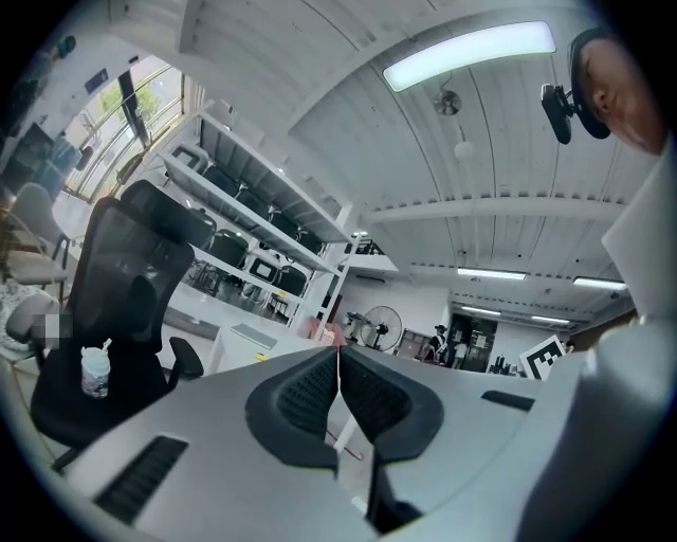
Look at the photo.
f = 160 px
Looking through the camera, the surface at 348,194 is about 2.56 metres away.
In this image, the depth of the surface at 325,240 is roughly 2.36 metres.
The camera is separated from the surface at 281,128 by 1.68 metres.
